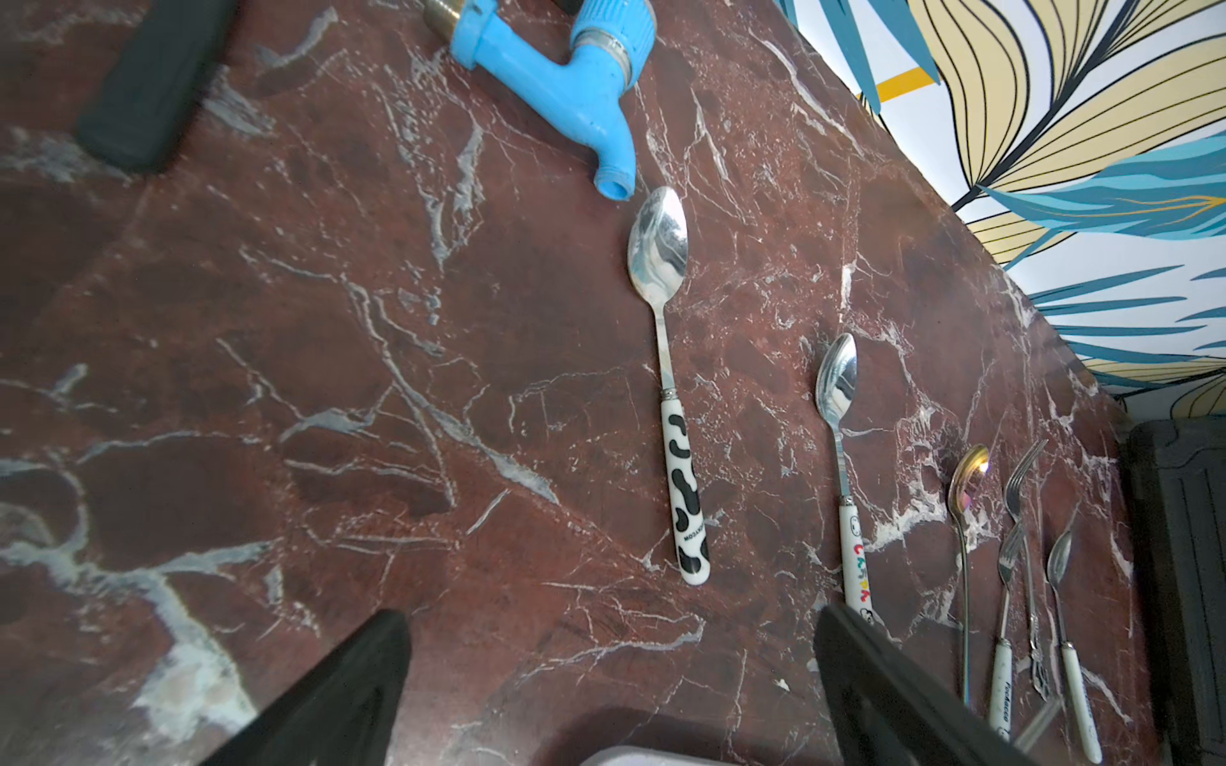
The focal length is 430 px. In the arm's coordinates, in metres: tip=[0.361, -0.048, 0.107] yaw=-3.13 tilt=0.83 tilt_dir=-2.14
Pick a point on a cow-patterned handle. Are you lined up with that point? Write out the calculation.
Cow-patterned handle: at (679, 464)
Spot straight below the gripper: (496, 556)
Offset right in the image ≈ 0.082 m
Offset up in the image ≈ 0.034 m
Image right, in the arm's axes = (cos(yaw), sin(yaw)) = (cos(-3.13), sin(-3.13)) = (-1.000, -0.012)
Image up, in the arm's axes = (-sin(yaw), cos(yaw)) = (0.012, -1.000)
Move = offset right · image right + offset up · image up = 0.082 · (-1.000, -0.012) + 0.034 · (0.012, -1.000) = (-0.082, -0.035) m
Target = tip + move = (0.361, -0.048) + (-0.082, -0.035) = (0.279, -0.083) m
Distance to move = √((-0.082)² + (-0.035)²) = 0.089 m
Lined up (within 0.02 m)? 0.089 ≥ 0.02, so no
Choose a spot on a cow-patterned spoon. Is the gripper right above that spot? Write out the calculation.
Cow-patterned spoon: at (658, 253)
Spot straight below the gripper: (496, 556)
Offset right in the image ≈ 0.068 m
Offset up in the image ≈ 0.130 m
Image right, in the arm's axes = (cos(yaw), sin(yaw)) = (cos(-3.13), sin(-3.13)) = (-1.000, -0.012)
Image up, in the arm's axes = (-sin(yaw), cos(yaw)) = (0.012, -1.000)
Move = offset right · image right + offset up · image up = 0.068 · (-1.000, -0.012) + 0.130 · (0.012, -1.000) = (-0.066, -0.131) m
Target = tip + move = (0.361, -0.048) + (-0.066, -0.131) = (0.295, -0.179) m
Distance to move = √((-0.066)² + (-0.131)²) = 0.147 m
Lined up (within 0.02 m)? 0.147 ≥ 0.02, so no
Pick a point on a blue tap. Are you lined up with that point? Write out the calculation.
Blue tap: at (572, 94)
Spot straight below the gripper: (496, 556)
Offset right in the image ≈ 0.018 m
Offset up in the image ≈ 0.189 m
Image right, in the arm's axes = (cos(yaw), sin(yaw)) = (cos(-3.13), sin(-3.13)) = (-1.000, -0.012)
Image up, in the arm's axes = (-sin(yaw), cos(yaw)) = (0.012, -1.000)
Move = offset right · image right + offset up · image up = 0.018 · (-1.000, -0.012) + 0.189 · (0.012, -1.000) = (-0.016, -0.189) m
Target = tip + move = (0.361, -0.048) + (-0.016, -0.189) = (0.345, -0.237) m
Distance to move = √((-0.016)² + (-0.189)²) = 0.190 m
Lined up (within 0.02 m)? 0.190 ≥ 0.02, so no
